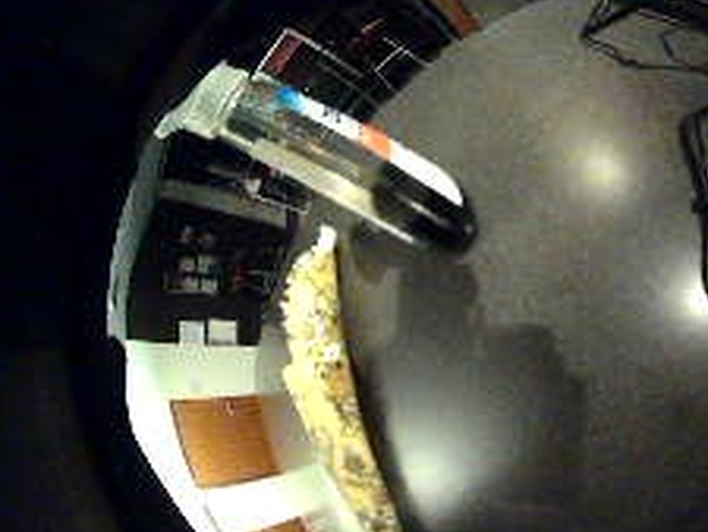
<question>Out of point (511, 297) and point (674, 281), which is closer in?
A. point (674, 281)
B. point (511, 297)</question>
<answer>A</answer>
<question>Out of point (533, 262) and point (580, 357), which is closer in?
A. point (533, 262)
B. point (580, 357)</question>
<answer>B</answer>
<question>Out of point (376, 476) and point (552, 420), which is closer in?
A. point (376, 476)
B. point (552, 420)</question>
<answer>B</answer>
<question>What's the camera's distance to point (379, 360)?
A. 0.463 metres
B. 0.251 metres
C. 0.853 metres</question>
<answer>B</answer>
<question>Please estimate how far point (511, 297) lies from point (379, 360).
A. 0.095 metres
B. 0.154 metres
C. 0.059 metres
D. 0.037 metres</question>
<answer>B</answer>
